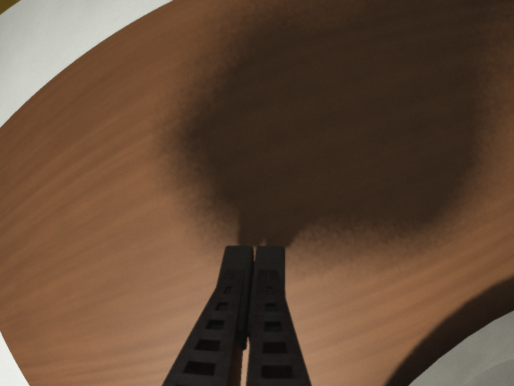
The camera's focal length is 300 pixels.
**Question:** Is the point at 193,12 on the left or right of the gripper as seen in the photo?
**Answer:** Left!

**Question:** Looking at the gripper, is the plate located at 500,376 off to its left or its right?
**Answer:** Right!

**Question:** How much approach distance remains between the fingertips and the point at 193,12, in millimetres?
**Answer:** Approximately 59 millimetres.

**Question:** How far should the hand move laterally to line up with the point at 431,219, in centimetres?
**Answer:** Should be 7.2 centimetres right.

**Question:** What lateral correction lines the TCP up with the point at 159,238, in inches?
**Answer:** That's 1.7 inches left.

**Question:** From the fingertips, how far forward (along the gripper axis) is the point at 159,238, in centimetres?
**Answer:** I'd say 1.2 centimetres.

